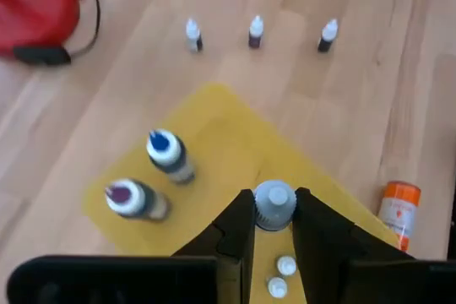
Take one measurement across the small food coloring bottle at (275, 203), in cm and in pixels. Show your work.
Real size ≈ 1.8 cm
Edge pixels: (275, 180), (275, 230)
Size in pixels = 230 - 180 = 50 px
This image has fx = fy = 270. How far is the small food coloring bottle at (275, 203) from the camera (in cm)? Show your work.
Depth = focal length · real size / size in pixels = 270 · 1.8 / 50 = 9.7 cm
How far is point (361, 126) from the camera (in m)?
0.356
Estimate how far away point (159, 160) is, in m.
0.238
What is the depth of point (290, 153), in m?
0.342
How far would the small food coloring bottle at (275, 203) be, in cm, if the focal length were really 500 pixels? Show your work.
Depth = focal length · real size / size in pixels = 500 · 1.8 / 50 = 18.0 cm
